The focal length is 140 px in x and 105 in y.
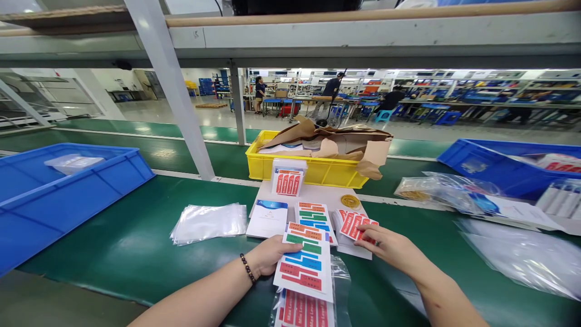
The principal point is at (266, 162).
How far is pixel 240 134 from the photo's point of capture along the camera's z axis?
893mm

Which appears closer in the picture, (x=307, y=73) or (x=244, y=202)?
(x=244, y=202)

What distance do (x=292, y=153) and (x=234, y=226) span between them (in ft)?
1.183

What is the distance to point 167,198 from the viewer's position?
19.82 inches

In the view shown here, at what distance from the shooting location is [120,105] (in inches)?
253.21

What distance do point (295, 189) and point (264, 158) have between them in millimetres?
184

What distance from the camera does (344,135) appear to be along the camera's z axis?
0.571m

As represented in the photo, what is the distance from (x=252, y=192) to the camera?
53.3 centimetres

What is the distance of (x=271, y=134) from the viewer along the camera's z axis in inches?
31.39

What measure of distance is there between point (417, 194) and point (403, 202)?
0.272 ft

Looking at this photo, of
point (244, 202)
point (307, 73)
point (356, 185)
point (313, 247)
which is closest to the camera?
point (313, 247)

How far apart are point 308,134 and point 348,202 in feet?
1.168

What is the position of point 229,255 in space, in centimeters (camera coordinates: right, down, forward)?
(-8.9, 29.5, 34.1)

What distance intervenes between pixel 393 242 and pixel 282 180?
319 millimetres

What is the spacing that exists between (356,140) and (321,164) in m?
0.224

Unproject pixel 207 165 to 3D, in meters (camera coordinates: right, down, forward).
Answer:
(-0.226, 0.014, 0.548)

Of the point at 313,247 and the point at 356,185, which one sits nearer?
the point at 313,247

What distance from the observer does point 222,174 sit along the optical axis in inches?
24.79

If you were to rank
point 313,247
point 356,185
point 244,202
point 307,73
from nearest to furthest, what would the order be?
point 313,247 → point 244,202 → point 356,185 → point 307,73

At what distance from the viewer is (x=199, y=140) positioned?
1.516 feet

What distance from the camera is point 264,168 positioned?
22.21 inches

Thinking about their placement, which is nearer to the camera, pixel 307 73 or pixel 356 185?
pixel 356 185

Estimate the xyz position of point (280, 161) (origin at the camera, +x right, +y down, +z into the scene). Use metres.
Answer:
(0.047, -0.006, 0.481)
